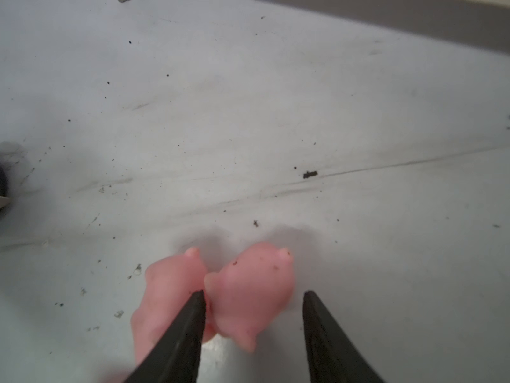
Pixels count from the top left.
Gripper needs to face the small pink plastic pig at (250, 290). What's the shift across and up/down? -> 0.0 centimetres to the right, then 0.7 centimetres up.
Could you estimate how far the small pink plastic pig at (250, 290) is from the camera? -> 9.2 centimetres.
